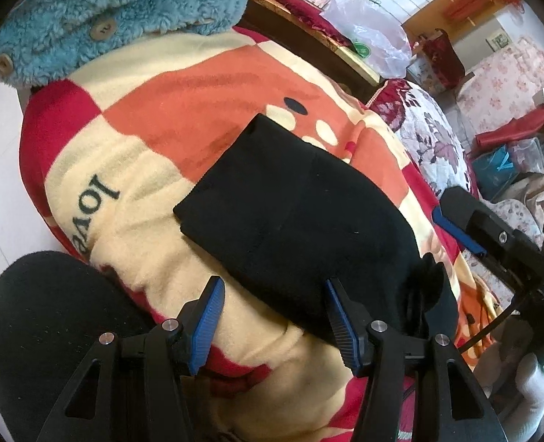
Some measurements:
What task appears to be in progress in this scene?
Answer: Handling or folding laundry
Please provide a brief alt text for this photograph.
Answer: Robot gripper above black cloth on a colourful patterned blanket
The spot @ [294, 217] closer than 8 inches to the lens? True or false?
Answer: True
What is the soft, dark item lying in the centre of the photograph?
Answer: It is a piece of black fabric that appears to be a garment.
